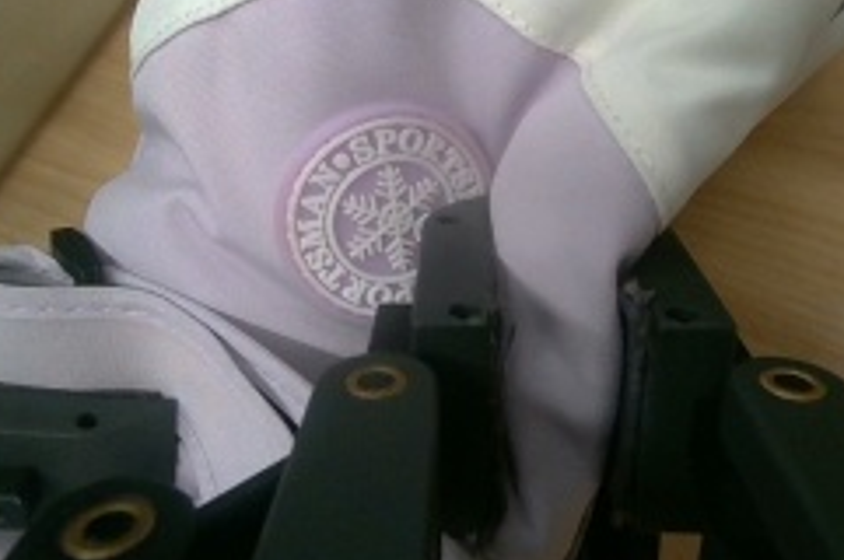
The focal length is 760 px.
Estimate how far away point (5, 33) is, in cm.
23.9
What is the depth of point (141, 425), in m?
0.092
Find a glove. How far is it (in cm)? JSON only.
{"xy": [499, 5], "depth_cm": 8.5}
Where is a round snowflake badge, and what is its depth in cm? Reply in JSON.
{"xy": [397, 169], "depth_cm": 9.0}
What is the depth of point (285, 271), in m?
0.093
